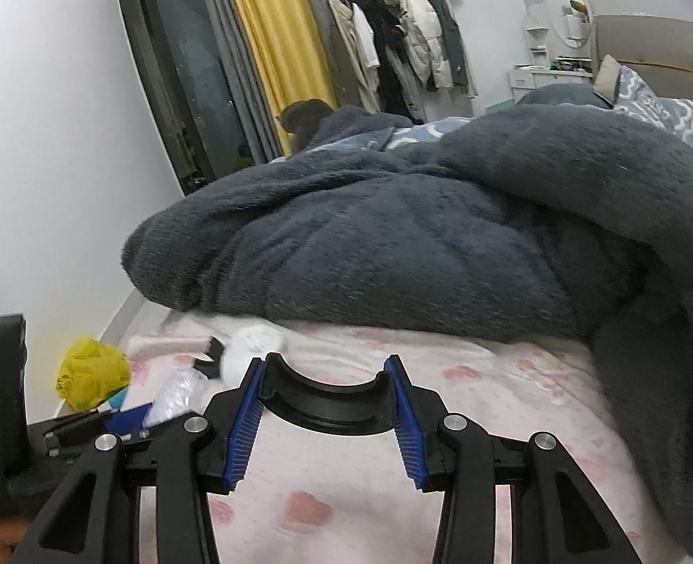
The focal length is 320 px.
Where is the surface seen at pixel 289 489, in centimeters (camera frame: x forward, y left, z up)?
(17.0, 3.5, -13.5)

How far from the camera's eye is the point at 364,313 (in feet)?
0.920

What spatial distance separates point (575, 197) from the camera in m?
0.173

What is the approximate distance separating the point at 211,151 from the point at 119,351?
1.707 m

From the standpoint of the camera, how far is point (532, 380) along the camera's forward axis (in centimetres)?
20.4

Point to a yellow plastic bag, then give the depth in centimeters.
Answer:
(90, 371), 80.6 centimeters

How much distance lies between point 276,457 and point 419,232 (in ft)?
0.713

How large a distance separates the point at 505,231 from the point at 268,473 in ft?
0.876

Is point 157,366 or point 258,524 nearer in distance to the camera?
point 258,524

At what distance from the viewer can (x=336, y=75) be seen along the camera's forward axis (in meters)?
1.610

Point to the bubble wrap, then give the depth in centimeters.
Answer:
[177,393], 21.7 centimeters

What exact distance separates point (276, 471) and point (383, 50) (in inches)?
73.83

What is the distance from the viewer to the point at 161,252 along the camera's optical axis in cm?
32.5

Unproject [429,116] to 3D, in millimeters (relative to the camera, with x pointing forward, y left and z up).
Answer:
(1929, -590, 1143)

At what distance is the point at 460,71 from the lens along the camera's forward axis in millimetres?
1521

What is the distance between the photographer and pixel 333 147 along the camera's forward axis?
0.596 metres

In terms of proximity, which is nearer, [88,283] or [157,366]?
[157,366]

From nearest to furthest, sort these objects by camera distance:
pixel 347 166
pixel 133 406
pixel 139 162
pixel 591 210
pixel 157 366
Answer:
1. pixel 591 210
2. pixel 133 406
3. pixel 157 366
4. pixel 347 166
5. pixel 139 162

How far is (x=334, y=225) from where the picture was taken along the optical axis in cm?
31.4
